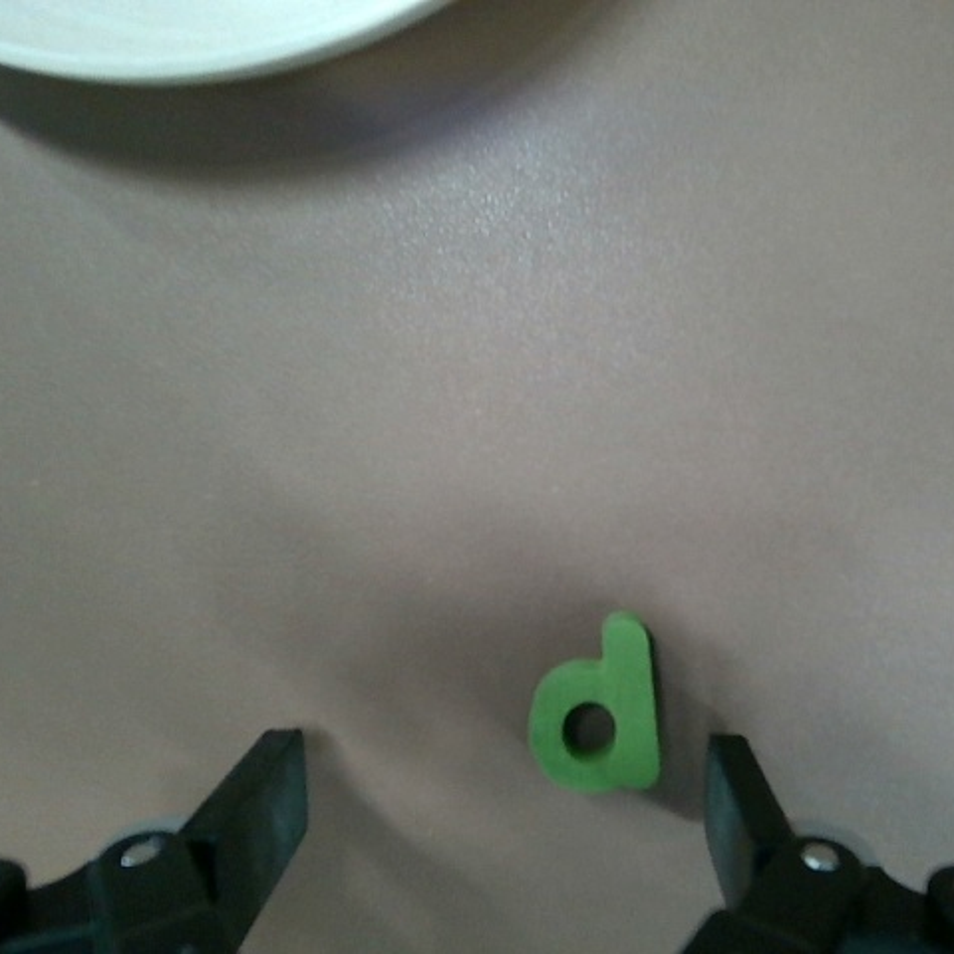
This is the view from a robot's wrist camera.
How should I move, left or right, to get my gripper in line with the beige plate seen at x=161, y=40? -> left
